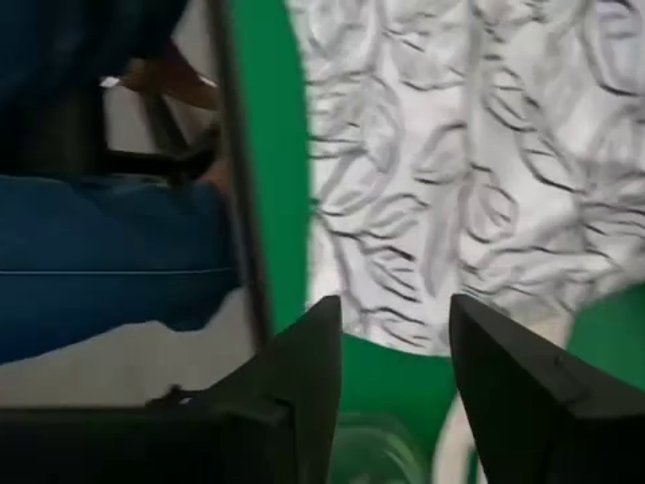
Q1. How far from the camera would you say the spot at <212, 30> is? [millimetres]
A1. roughly 262 mm

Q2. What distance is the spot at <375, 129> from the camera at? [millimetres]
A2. roughly 230 mm

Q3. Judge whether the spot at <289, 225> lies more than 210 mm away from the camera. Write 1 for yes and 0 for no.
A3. 1

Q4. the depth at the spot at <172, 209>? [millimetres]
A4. roughly 498 mm

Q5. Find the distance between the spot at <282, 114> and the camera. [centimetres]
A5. roughly 25.5 cm

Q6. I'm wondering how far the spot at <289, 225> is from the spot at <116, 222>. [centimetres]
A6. roughly 28.6 cm

